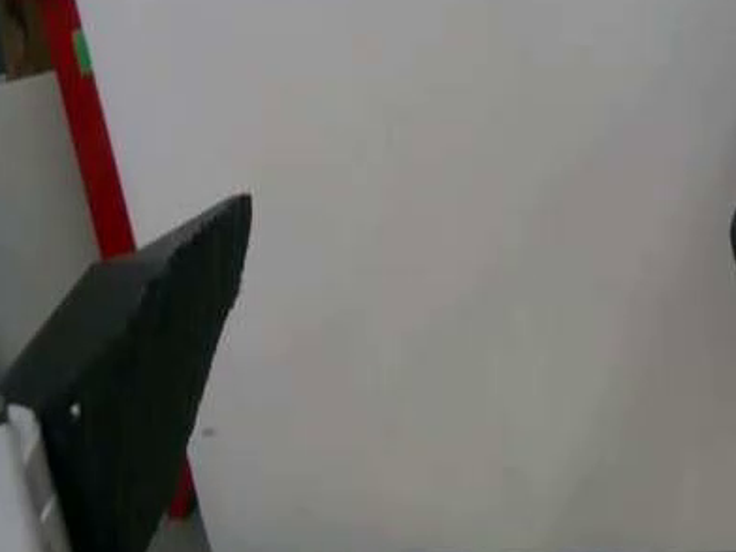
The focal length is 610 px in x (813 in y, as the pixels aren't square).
Tell me the depth offset from the spot at (x=136, y=123) to the spot at (x=213, y=485). Use centimetres. Answer in a sentence.
The distance from the camera to the spot at (x=213, y=485) exceeds that to the spot at (x=136, y=123) by 10.8 cm.
Which is closest to the camera between the spot at (x=512, y=485) and the spot at (x=337, y=51)? Answer in a sentence.
When the spot at (x=512, y=485) and the spot at (x=337, y=51) are compared by distance to the camera, the closer is the spot at (x=337, y=51).
How far is the spot at (x=128, y=49) from me, looking through this camera? Use centimetres. Answer in a sentence.
The camera is separated from the spot at (x=128, y=49) by 59.0 cm.
